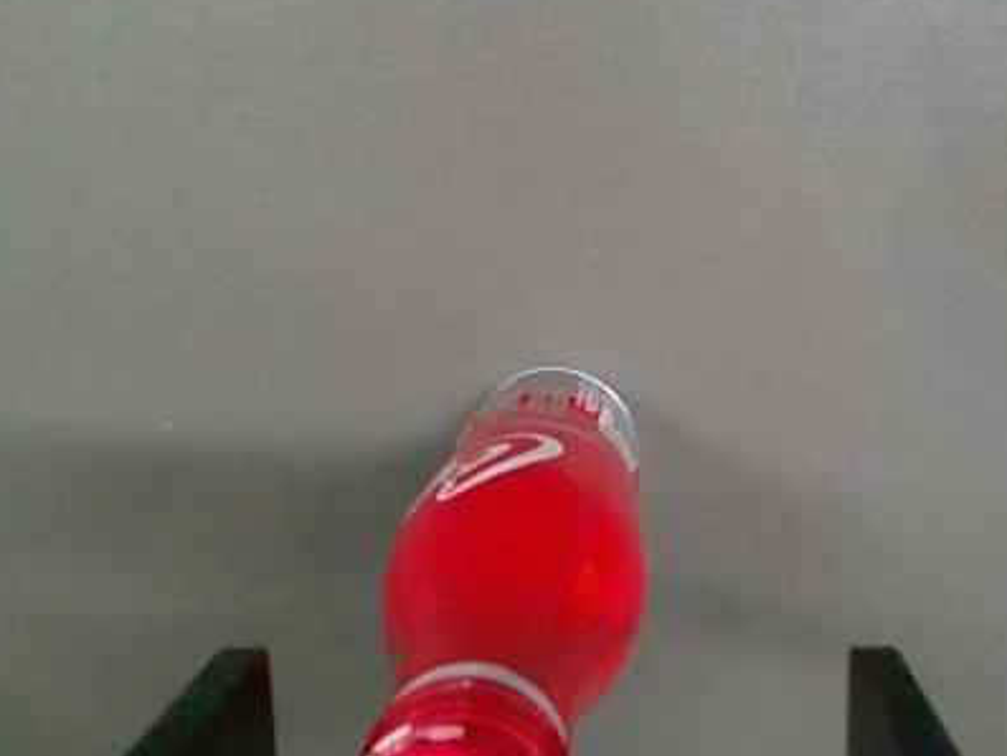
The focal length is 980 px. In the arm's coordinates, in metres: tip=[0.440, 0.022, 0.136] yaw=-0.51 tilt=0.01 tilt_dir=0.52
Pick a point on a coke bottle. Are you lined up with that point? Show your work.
Coke bottle: at (516, 559)
Going straight down, the gripper lands at: (549, 666)
Offset right in the picture ≈ -0.006 m
Offset up in the picture ≈ 0.014 m
Picture right, in the arm's axes = (cos(yaw), sin(yaw)) = (cos(-0.51), sin(-0.51)) = (0.873, -0.488)
Picture up, in the arm's axes = (-sin(yaw), cos(yaw)) = (0.488, 0.873)
Move = offset right × picture right + offset up × picture up = -0.006 × (0.873, -0.488) + 0.014 × (0.488, 0.873) = (0.002, 0.015) m
Goal = tip + move = (0.440, 0.022) + (0.002, 0.015) = (0.442, 0.037) m
Length of the move = √(0.002² + 0.015²) = 0.015 m
Lined up (within 0.02 m)? 0.015 < 0.02, so yes
